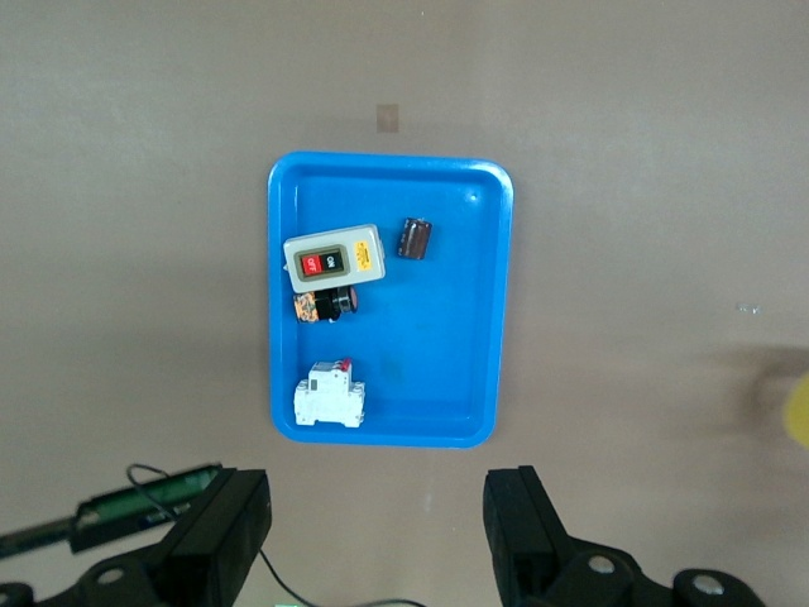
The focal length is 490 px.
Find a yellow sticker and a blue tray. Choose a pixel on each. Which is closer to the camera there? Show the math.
Yellow sticker: pixel (360, 247), depth: about 51.2 cm
Blue tray: pixel (422, 338), depth: about 58.7 cm
Comparison: 51.2 < 58.7
Answer: yellow sticker
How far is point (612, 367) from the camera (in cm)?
59.4
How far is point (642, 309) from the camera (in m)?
0.579
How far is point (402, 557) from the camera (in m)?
0.649
